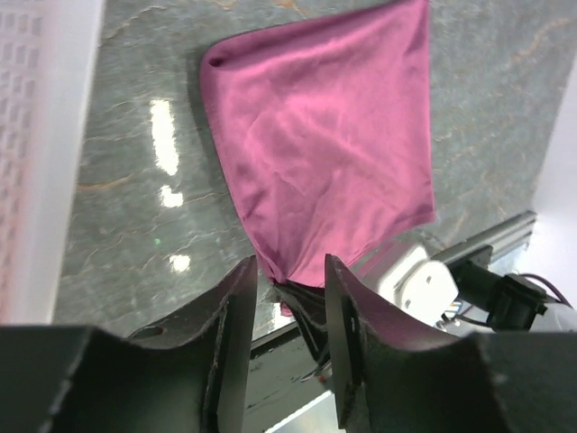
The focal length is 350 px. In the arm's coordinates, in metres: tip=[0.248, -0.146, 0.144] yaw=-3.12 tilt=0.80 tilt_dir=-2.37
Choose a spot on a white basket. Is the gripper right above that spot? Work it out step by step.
White basket: pixel (49, 36)
Where the gripper would land: (175, 188)
Offset right in the picture ≈ -0.065 m
Offset up in the picture ≈ 0.085 m
Picture right, in the arm's axes = (cos(yaw), sin(yaw)) = (cos(-3.12), sin(-3.12)) = (-1.000, -0.022)
Picture up, in the arm's axes = (-sin(yaw), cos(yaw)) = (0.022, -1.000)
Move = offset right × picture right + offset up × picture up = -0.065 × (-1.000, -0.022) + 0.085 × (0.022, -1.000) = (0.067, -0.084) m
Target = tip + move = (0.248, -0.146) + (0.067, -0.084) = (0.315, -0.230) m
Distance to move = √(0.067² + (-0.084)²) = 0.107 m
Lined up (within 0.02 m)? 0.107 ≥ 0.02, so no
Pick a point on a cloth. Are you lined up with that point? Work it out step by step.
Cloth: pixel (317, 103)
Where the gripper would land: (175, 188)
Offset right in the picture ≈ 0.128 m
Offset up in the picture ≈ 0.054 m
Picture right, in the arm's axes = (cos(yaw), sin(yaw)) = (cos(-3.12), sin(-3.12)) = (-1.000, -0.022)
Picture up, in the arm's axes = (-sin(yaw), cos(yaw)) = (0.022, -1.000)
Move = offset right × picture right + offset up × picture up = 0.128 × (-1.000, -0.022) + 0.054 × (0.022, -1.000) = (-0.127, -0.057) m
Target = tip + move = (0.248, -0.146) + (-0.127, -0.057) = (0.121, -0.203) m
Distance to move = √((-0.127)² + (-0.057)²) = 0.139 m
Lined up (within 0.02 m)? 0.139 ≥ 0.02, so no
